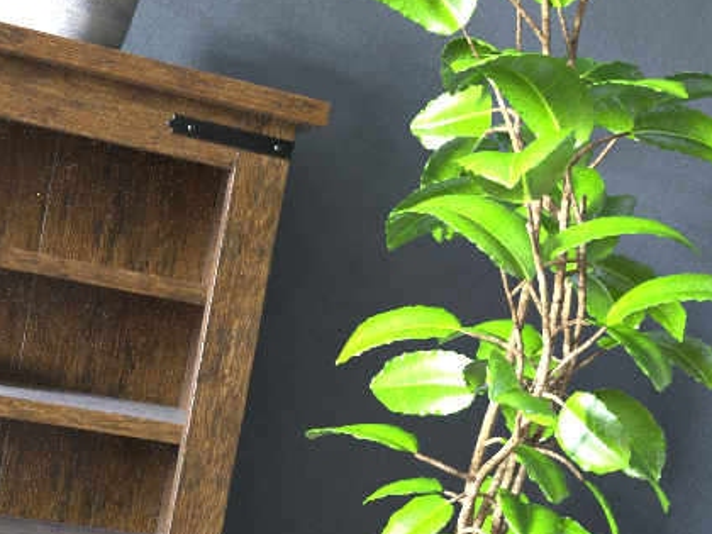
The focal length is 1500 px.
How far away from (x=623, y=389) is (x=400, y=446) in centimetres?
119

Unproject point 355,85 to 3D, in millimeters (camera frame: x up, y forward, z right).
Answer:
(347, 2968, 0)

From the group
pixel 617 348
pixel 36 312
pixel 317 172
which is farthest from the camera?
pixel 617 348

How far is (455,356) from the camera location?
2482 mm

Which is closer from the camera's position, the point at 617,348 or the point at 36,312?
the point at 36,312

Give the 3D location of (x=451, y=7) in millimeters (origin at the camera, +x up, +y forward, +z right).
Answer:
(405, 2419, 152)

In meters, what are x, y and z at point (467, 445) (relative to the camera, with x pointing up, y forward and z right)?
(-0.36, 3.05, 0.23)

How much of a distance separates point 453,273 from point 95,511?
845 millimetres

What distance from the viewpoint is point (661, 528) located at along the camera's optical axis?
3187 mm

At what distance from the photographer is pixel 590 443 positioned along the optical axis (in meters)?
2.08

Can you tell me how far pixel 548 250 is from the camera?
2150 mm

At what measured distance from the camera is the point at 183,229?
2.83 m

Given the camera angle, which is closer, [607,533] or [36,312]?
[36,312]

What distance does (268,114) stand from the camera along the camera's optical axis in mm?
2453

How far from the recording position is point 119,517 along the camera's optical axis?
280 centimetres

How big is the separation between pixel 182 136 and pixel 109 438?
0.65 m

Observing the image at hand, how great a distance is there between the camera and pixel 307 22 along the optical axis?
2.94 m

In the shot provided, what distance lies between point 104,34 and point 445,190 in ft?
2.05

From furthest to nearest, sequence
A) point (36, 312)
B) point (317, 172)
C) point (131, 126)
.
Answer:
1. point (317, 172)
2. point (36, 312)
3. point (131, 126)

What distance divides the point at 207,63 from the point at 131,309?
483 millimetres

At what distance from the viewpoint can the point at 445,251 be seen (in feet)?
9.94

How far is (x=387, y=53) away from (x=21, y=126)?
717 mm
